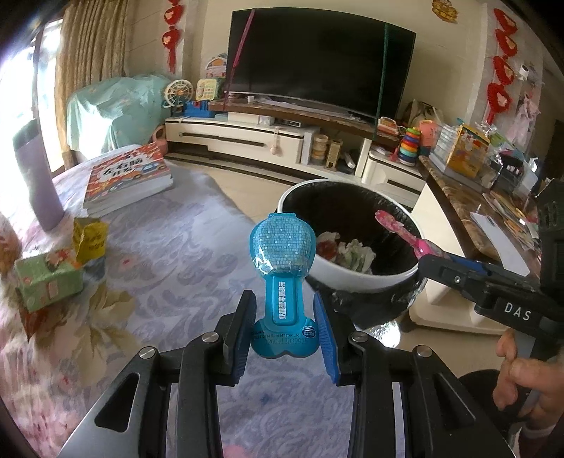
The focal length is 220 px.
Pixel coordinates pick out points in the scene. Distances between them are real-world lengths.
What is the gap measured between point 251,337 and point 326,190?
28.0 cm

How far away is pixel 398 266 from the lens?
0.938ft

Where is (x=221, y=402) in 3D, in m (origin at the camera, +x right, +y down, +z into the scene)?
(-0.047, 0.118, 0.122)

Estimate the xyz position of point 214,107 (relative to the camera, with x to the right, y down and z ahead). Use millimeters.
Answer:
(-487, -924, 1231)

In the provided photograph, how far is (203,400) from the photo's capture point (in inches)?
1.85

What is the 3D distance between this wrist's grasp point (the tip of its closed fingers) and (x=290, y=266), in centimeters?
2.1

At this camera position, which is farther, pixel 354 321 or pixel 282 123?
pixel 282 123

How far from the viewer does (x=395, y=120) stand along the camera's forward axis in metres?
1.105

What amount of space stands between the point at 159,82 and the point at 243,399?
6.634 feet

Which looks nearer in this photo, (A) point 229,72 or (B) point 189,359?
(B) point 189,359

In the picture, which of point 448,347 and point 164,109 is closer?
point 448,347

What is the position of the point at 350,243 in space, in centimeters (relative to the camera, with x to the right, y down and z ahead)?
(10.6, 0.2, 34.0)

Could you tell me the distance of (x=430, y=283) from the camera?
672mm

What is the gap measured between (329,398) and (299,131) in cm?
133.8

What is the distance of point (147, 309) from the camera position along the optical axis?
0.538 feet

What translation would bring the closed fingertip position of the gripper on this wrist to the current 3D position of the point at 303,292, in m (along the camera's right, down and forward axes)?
(0.017, 0.013, 0.069)

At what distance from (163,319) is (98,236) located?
0.131m

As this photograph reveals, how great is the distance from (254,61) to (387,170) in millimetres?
1131

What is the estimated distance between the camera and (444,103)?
0.968m

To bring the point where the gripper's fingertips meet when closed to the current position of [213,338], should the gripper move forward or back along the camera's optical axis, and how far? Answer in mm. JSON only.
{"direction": "back", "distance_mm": 54}

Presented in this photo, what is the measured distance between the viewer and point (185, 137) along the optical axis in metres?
1.405

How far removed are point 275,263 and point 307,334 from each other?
0.045m

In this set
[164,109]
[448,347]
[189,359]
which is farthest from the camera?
[164,109]

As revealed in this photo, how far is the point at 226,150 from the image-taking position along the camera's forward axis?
138.6 cm

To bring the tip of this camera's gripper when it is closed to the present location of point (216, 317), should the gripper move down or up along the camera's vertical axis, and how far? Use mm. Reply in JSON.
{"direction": "down", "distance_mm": 30}

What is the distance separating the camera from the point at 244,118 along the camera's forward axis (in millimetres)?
1242

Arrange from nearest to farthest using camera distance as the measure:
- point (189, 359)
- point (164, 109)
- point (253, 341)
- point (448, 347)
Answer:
point (189, 359) → point (253, 341) → point (448, 347) → point (164, 109)
